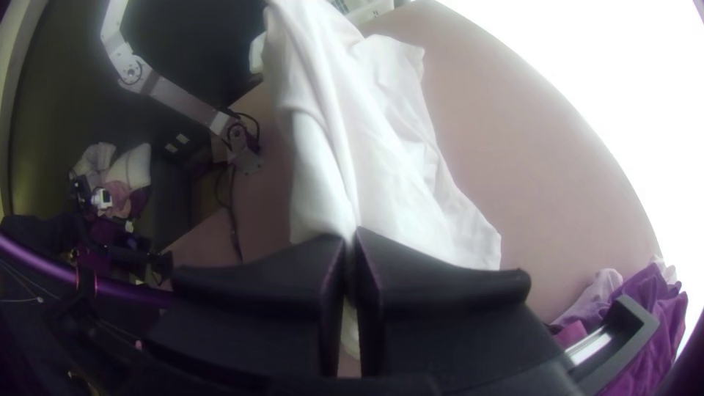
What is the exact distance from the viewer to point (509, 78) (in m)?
0.422

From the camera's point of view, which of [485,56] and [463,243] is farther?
[485,56]

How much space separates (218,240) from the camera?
50.7 centimetres

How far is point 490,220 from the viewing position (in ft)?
1.121

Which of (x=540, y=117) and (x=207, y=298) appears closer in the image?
(x=207, y=298)

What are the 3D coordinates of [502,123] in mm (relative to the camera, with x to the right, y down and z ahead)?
(271, -81, 394)

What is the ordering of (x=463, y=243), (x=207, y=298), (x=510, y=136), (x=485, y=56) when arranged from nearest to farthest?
1. (x=207, y=298)
2. (x=463, y=243)
3. (x=510, y=136)
4. (x=485, y=56)

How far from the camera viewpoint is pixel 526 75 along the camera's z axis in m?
0.409

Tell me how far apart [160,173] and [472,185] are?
2.072 meters

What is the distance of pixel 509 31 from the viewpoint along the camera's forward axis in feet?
1.542

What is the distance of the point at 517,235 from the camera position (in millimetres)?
316

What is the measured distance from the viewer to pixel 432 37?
53.5cm

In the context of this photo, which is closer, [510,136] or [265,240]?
[510,136]

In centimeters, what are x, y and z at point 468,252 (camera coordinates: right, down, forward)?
(15.9, 11.7, 30.9)

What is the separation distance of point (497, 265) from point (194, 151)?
2.086 meters

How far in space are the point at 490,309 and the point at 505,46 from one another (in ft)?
2.012

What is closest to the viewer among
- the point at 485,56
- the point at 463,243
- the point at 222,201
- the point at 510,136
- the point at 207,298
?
the point at 207,298

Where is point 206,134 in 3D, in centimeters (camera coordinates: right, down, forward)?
(-111.9, -25.8, 168.6)

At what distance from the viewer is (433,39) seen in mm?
532

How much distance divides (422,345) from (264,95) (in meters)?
0.711

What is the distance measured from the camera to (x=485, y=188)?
1.195ft

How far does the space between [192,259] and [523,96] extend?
83.7cm

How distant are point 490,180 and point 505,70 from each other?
10.03 inches
